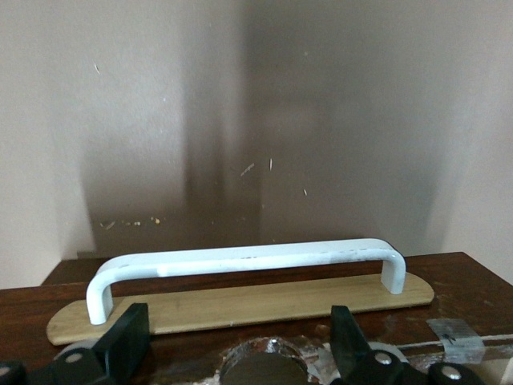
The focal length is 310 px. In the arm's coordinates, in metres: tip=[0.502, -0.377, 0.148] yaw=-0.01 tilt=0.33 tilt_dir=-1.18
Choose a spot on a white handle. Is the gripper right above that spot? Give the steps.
White handle: at (240, 259)
Where the gripper would land: (226, 200)
Error right in the image ≈ 0.003 m
Error up in the image ≈ 0.028 m (as if seen from straight overhead; perspective puts the point's pixel below the landing spot)
Image right, in the arm's axes = (cos(yaw), sin(yaw)) = (cos(-0.01), sin(-0.01)) = (1.000, -0.010)
Image up, in the arm's axes = (-sin(yaw), cos(yaw)) = (0.010, 1.000)
Move = error right · image right + error up · image up = 0.003 · (1.000, -0.010) + 0.028 · (0.010, 1.000) = (0.003, 0.028) m
Goal = tip + move = (0.502, -0.377) + (0.003, 0.028) = (0.505, -0.349) m
Length of the move = √(0.003² + 0.028²) = 0.028 m
Lined up (within 0.02 m)? 0.028 ≥ 0.02, so no
